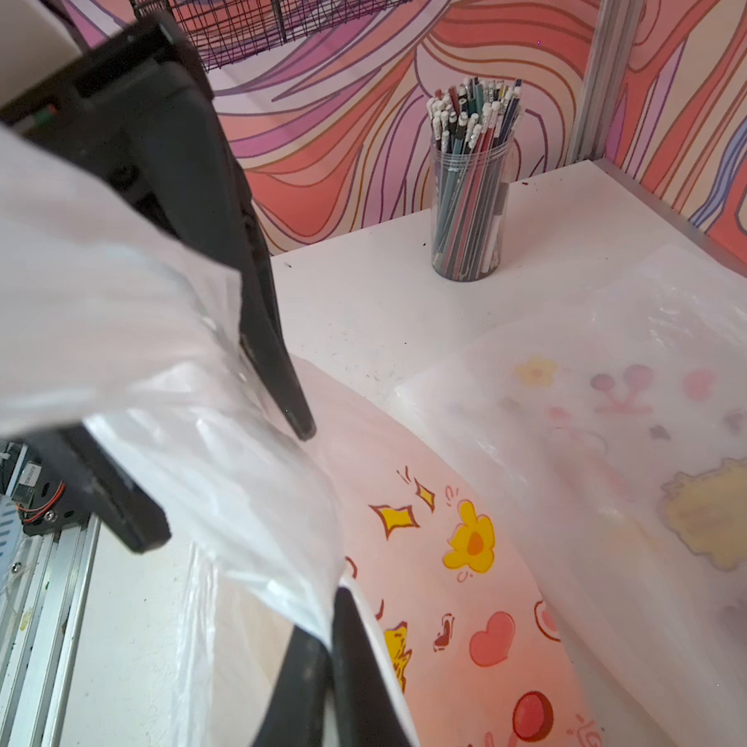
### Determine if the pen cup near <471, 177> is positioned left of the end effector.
nope

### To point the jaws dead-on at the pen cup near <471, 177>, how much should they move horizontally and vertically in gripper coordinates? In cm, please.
right: 14.7 centimeters, up: 6.4 centimeters

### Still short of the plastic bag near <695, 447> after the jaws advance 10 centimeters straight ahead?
yep

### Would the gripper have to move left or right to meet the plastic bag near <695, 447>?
right

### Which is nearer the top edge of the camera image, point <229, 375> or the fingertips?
point <229, 375>

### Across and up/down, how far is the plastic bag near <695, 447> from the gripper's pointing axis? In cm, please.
right: 30.6 centimeters, down: 11.8 centimeters

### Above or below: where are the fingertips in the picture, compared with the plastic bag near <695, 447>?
below

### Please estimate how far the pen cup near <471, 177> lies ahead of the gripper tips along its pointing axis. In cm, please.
around 40.8 centimeters

